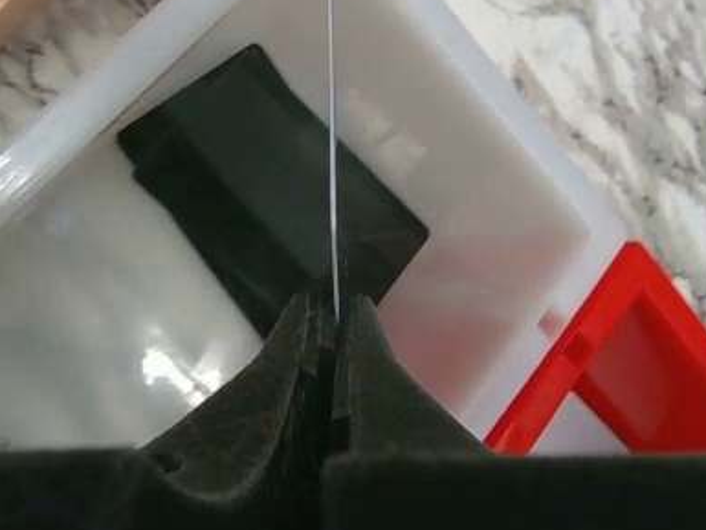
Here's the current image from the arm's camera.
depth of the spot at (367, 529)
(Unit: centimetres) Format: JSON Answer: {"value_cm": 3.2}
Compared to the spot at (540, 213), how much farther from the lens is the spot at (617, 156)? (Unit: centimetres) Format: JSON Answer: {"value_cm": 9.7}
Compared with the spot at (195, 285), is the spot at (607, 316) closer to the camera? Format: JSON Answer: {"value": true}
Verify: the spot at (184, 257) has smaller depth from the camera than the spot at (283, 360). Format: JSON Answer: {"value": false}
Find the real distance, not the image one, between the spot at (283, 360) and the spot at (367, 529). (Unit: centimetres) Format: JSON Answer: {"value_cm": 7.6}
